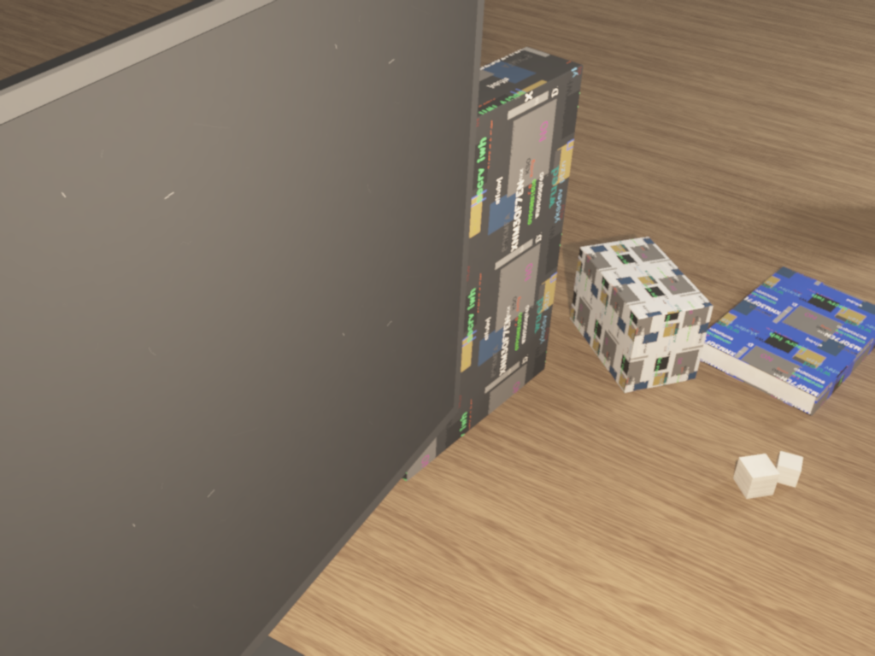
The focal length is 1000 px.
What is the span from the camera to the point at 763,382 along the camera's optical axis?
2.940 ft

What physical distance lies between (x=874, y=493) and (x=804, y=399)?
0.345 feet

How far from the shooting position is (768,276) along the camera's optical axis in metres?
1.051

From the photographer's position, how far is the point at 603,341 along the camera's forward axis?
35.94 inches

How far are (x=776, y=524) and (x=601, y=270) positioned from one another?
0.265m

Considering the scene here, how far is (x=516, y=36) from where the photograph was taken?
1.585 meters

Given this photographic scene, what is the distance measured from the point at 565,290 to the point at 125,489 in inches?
26.40

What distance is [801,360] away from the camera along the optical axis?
0.902 m

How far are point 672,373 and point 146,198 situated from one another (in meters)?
0.626

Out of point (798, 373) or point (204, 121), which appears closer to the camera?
point (204, 121)

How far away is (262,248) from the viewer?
17.17 inches

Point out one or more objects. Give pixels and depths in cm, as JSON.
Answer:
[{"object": "box", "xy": [639, 313], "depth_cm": 84.6}, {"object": "book", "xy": [793, 339], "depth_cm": 92.7}]

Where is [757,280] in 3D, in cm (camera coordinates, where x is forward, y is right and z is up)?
(104.4, 33.3, 4.9)

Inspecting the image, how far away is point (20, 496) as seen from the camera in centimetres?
35.3

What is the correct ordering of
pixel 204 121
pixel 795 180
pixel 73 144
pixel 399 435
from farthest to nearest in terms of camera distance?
pixel 795 180, pixel 399 435, pixel 204 121, pixel 73 144

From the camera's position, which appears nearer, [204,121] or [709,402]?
[204,121]

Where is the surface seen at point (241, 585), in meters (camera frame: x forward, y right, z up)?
(0.519, -0.101, -0.133)

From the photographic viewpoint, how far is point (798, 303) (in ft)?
3.198
